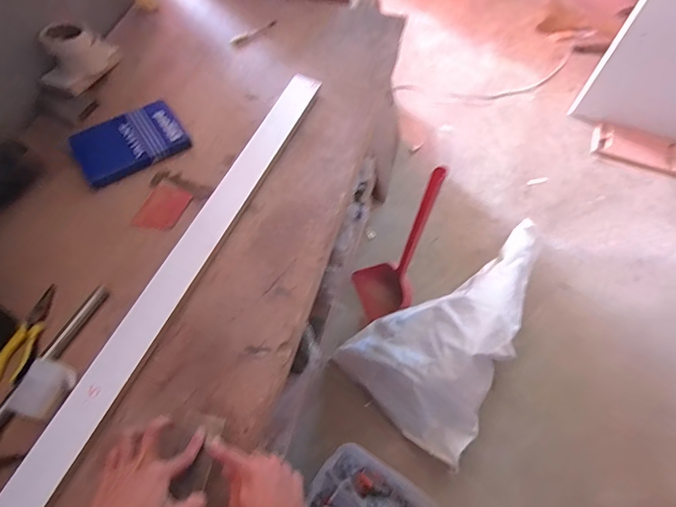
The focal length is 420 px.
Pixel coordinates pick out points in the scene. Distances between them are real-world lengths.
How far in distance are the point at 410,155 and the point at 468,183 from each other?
12.21 inches

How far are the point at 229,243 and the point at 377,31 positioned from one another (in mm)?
713

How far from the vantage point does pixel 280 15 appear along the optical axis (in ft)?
3.834

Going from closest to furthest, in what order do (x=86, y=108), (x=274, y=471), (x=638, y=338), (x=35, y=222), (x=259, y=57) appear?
1. (x=274, y=471)
2. (x=35, y=222)
3. (x=86, y=108)
4. (x=259, y=57)
5. (x=638, y=338)

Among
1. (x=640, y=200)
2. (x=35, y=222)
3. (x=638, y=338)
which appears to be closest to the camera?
(x=35, y=222)

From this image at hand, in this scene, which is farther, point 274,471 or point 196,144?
point 196,144

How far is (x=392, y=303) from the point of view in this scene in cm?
156.4

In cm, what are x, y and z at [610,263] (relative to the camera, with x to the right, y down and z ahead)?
(112.5, 4.7, 177.1)

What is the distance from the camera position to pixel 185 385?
650 mm

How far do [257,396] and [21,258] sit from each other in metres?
0.525

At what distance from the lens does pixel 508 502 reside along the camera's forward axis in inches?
52.39

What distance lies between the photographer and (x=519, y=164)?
2.064 m

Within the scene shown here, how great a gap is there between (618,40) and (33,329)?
243.4cm

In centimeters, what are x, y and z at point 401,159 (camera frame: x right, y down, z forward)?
(30.3, -44.4, 205.3)

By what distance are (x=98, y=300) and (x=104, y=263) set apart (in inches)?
3.29

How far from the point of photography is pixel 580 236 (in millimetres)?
1880

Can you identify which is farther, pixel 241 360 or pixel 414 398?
pixel 414 398

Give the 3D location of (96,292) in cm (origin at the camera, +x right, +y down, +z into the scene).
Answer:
(-41.8, 6.9, 70.9)

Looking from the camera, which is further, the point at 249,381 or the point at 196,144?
the point at 196,144

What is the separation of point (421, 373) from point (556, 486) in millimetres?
589

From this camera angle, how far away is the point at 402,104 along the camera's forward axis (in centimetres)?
219.5

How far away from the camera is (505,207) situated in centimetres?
187.7

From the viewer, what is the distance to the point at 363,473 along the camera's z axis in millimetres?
1211
